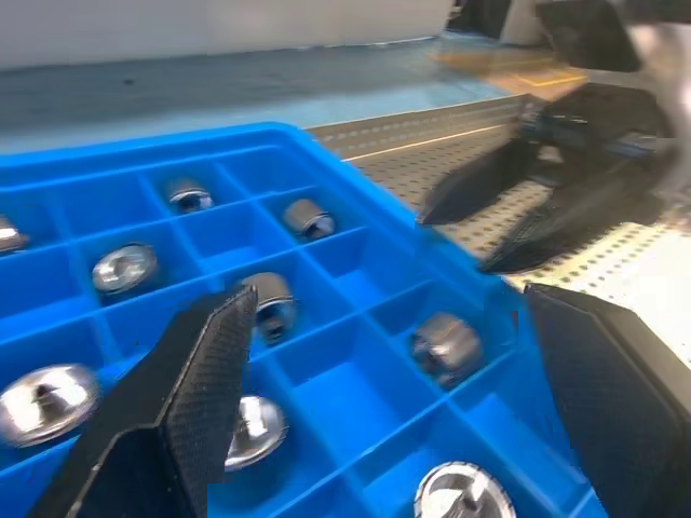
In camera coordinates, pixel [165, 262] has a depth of 24.5 centimetres.
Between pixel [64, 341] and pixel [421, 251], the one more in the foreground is pixel [64, 341].
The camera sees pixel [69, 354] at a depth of 18.1 centimetres.
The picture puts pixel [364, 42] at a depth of 74.9 centimetres.
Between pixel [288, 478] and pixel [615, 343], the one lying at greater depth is pixel [288, 478].
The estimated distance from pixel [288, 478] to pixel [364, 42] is 75.4 centimetres.
